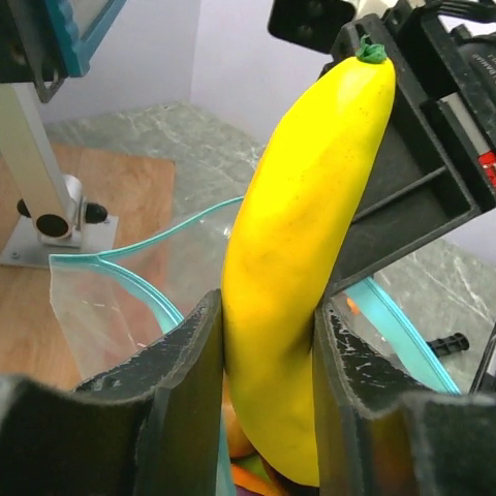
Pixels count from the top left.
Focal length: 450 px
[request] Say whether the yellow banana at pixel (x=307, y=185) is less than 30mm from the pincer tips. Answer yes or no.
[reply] no
